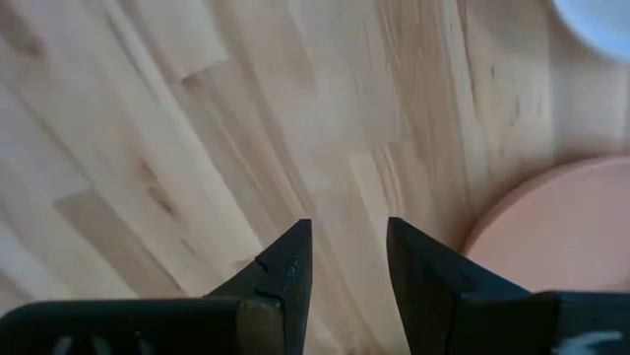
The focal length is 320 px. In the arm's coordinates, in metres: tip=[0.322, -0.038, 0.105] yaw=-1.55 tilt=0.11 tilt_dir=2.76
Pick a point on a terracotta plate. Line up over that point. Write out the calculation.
Terracotta plate: pixel (561, 231)
Going straight down, the gripper lands at: (346, 129)
Error right in the image ≈ 0.173 m
Error up in the image ≈ -0.085 m
Image right, in the arm's axes = (cos(yaw), sin(yaw)) = (cos(-1.55), sin(-1.55)) = (0.021, -1.000)
Image up, in the arm's axes = (-sin(yaw), cos(yaw)) = (1.000, 0.021)
Move = error right · image right + error up · image up = 0.173 · (0.021, -1.000) + (-0.085) · (1.000, 0.021) = (-0.081, -0.175) m
New position = tip + move = (0.322, -0.038) + (-0.081, -0.175) = (0.241, -0.213) m
Distance to move = √((-0.081)² + (-0.175)²) = 0.193 m
Lined up already (within 0.02 m)? 0.193 ≥ 0.02, so no
